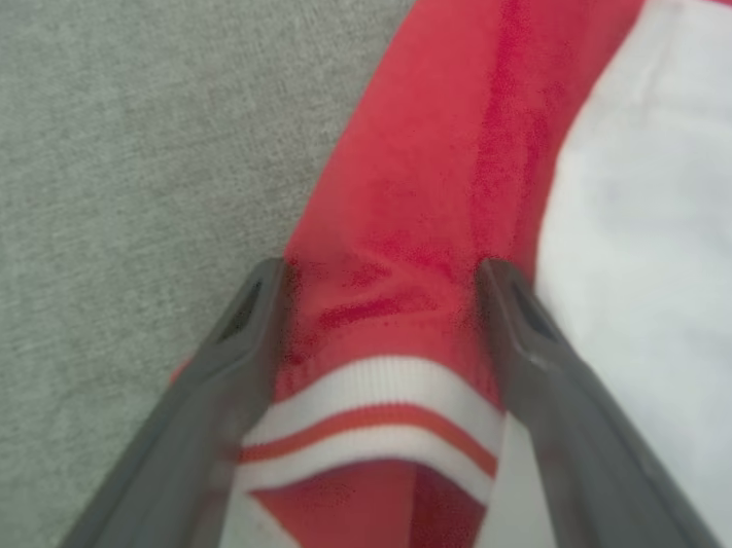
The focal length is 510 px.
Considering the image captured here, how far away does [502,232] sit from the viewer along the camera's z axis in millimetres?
106

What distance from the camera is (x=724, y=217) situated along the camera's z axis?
4.06 inches

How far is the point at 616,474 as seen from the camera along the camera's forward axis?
0.066 metres

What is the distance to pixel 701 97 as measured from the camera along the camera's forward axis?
0.106 meters

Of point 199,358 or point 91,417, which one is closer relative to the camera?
point 199,358

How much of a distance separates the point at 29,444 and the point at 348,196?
78mm

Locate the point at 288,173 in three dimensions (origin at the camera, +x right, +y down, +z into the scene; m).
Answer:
(-0.017, -0.022, 0.107)

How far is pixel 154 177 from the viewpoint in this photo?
4.19 inches

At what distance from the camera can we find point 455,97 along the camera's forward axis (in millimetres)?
106

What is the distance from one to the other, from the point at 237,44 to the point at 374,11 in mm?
33

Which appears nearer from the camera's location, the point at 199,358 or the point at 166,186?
the point at 199,358

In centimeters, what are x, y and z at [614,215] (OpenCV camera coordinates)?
(5.2, -1.2, 10.5)

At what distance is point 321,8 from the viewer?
11.4 cm

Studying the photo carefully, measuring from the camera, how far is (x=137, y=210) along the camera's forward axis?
10.5 cm

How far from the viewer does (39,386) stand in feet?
0.330

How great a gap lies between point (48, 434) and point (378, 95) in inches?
3.72

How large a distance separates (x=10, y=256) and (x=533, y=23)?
0.125 m

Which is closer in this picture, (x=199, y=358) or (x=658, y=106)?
(x=199, y=358)

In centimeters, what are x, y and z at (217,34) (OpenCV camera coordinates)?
(-3.4, -5.5, 11.2)

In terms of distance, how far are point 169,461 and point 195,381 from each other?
0.041 feet

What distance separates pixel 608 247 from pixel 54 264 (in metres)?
0.114
